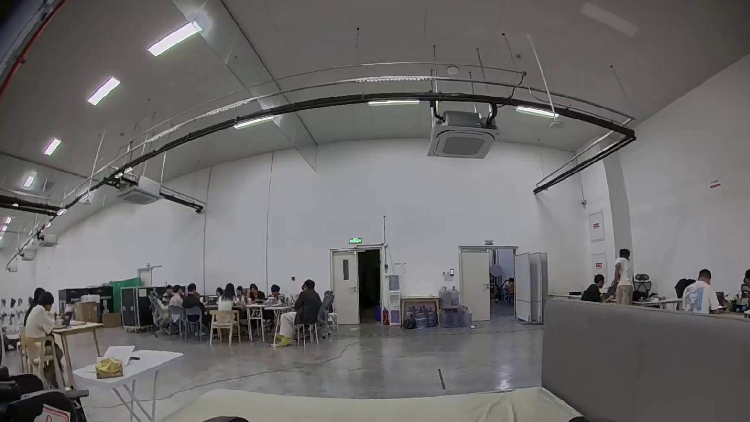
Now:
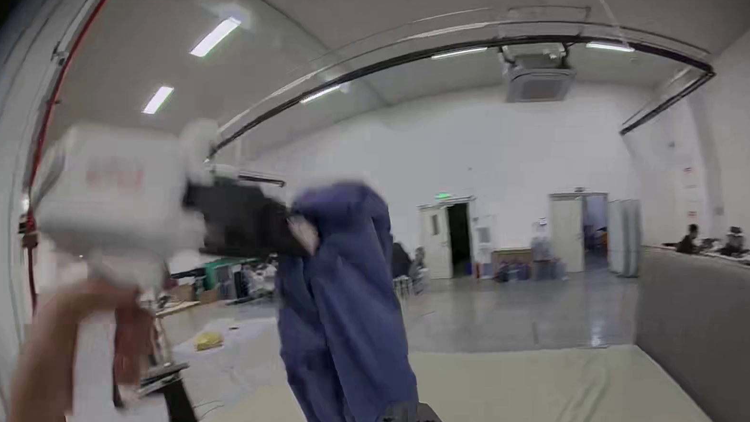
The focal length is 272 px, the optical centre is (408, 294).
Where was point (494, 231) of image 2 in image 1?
[403, 279]
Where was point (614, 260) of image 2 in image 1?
[521, 309]
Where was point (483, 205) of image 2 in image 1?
[395, 253]
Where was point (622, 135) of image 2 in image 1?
[536, 193]
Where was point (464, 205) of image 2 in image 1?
[376, 251]
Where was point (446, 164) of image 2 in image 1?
[363, 210]
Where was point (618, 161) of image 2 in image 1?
[529, 217]
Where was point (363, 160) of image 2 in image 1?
[283, 197]
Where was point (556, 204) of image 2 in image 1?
[466, 256]
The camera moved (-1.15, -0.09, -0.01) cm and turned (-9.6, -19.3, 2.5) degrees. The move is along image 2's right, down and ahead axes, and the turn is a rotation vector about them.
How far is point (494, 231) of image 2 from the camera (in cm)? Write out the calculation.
In image 1: (403, 279)
Lens distortion: small
Corrected for the turn = (403, 279) rotated by (9.6, 19.3, -2.5) degrees = (497, 228)
Parallax in x = 497 - 494 = 3 px, too small to triangulate
Depth ~ 686.8 cm
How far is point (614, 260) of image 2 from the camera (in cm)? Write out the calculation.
In image 1: (521, 309)
Lens distortion: too large to triangulate
Depth ~ 563.2 cm
